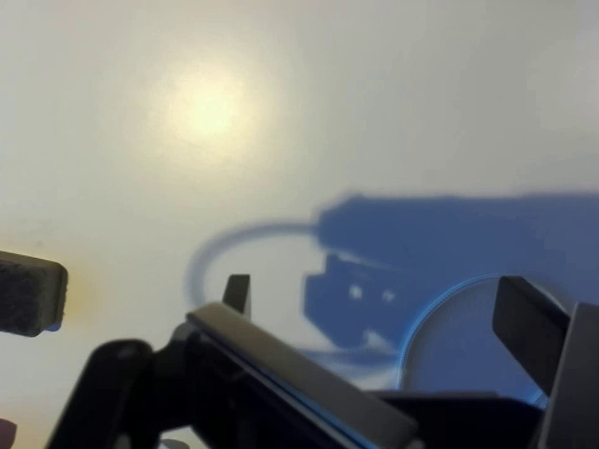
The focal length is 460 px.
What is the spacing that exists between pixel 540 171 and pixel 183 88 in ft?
0.860

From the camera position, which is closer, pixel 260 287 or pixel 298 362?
pixel 298 362

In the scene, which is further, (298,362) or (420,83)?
(420,83)

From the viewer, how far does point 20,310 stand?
333mm

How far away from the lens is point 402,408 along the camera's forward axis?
89mm

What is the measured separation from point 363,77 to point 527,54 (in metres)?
0.113

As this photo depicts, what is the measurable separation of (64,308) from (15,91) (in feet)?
0.552

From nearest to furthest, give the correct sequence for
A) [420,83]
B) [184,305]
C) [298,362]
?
[298,362] → [420,83] → [184,305]

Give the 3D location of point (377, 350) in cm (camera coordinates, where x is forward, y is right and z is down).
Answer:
(34.9, 5.9, 9.6)

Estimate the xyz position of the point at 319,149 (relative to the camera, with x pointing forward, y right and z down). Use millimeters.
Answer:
(333, 14, -55)

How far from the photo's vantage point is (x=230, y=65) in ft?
1.077

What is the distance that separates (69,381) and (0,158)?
18.3 cm

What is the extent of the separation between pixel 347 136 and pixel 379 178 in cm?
3.9

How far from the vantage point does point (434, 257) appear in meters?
0.339

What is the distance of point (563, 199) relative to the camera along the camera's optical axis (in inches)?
13.01

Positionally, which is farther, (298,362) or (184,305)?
(184,305)

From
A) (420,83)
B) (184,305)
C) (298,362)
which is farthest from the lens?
(184,305)

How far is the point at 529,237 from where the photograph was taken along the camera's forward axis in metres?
0.335

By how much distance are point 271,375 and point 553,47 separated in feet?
1.080

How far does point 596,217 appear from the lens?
0.330 m

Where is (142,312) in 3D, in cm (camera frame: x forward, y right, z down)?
(35.4, -12.3, 6.9)

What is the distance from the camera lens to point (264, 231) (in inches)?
13.48

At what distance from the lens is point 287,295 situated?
1.141 ft
